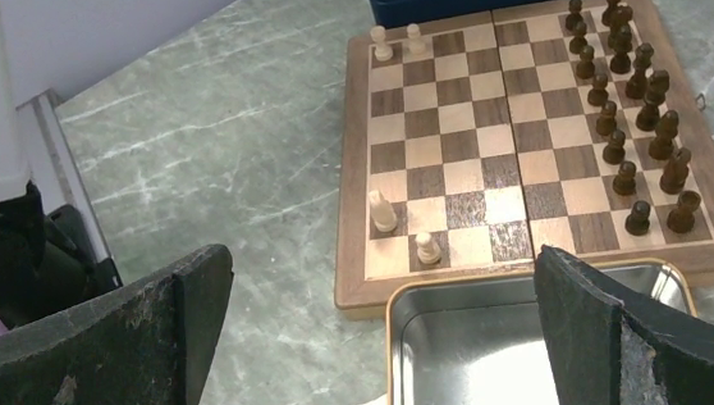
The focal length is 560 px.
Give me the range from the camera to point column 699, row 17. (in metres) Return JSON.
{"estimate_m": 0.484}
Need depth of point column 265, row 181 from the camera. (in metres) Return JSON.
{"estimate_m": 0.513}
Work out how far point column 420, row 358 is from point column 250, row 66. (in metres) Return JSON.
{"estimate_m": 0.376}
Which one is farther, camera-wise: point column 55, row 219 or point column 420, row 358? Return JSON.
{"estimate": "point column 55, row 219"}
